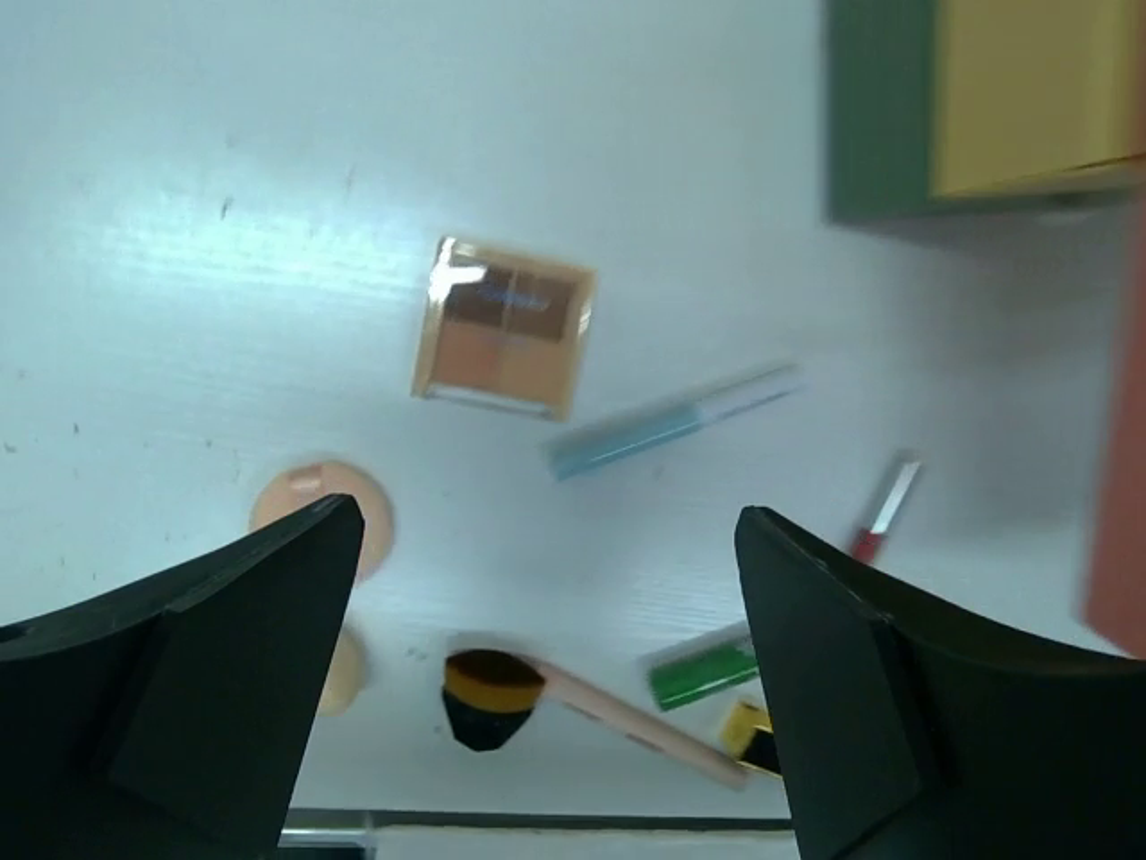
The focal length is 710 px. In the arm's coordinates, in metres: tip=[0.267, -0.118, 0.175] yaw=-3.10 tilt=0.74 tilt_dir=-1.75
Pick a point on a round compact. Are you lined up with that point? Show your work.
Round compact: at (292, 491)
Spot straight below the gripper: (487, 413)
Error right in the picture ≈ -0.083 m
Error up in the picture ≈ -0.031 m
Picture right, in the arm's axes = (cos(yaw), sin(yaw)) = (cos(-3.10), sin(-3.10)) = (-0.999, -0.042)
Picture up, in the arm's axes = (-sin(yaw), cos(yaw)) = (0.042, -0.999)
Move = error right × picture right + error up × picture up = -0.083 × (-0.999, -0.042) + (-0.031) × (0.042, -0.999) = (0.082, 0.034) m
Target = tip + move = (0.267, -0.118) + (0.082, 0.034) = (0.349, -0.084) m
Distance to move = √(0.082² + 0.034²) = 0.089 m
Lined up (within 0.02 m)? 0.089 ≥ 0.02, so no
